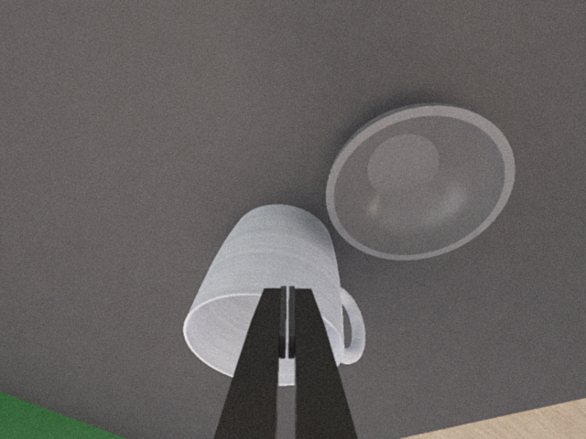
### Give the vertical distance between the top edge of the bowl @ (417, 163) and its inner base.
36 millimeters

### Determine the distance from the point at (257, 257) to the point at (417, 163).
120 millimeters

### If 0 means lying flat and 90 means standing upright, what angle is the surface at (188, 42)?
0°

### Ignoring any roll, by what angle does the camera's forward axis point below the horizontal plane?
53°

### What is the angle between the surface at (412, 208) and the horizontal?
43°

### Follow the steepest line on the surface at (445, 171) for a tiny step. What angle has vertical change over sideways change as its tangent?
39°

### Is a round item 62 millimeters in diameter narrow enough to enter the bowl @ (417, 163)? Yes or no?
Yes

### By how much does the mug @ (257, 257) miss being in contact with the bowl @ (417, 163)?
18 millimeters

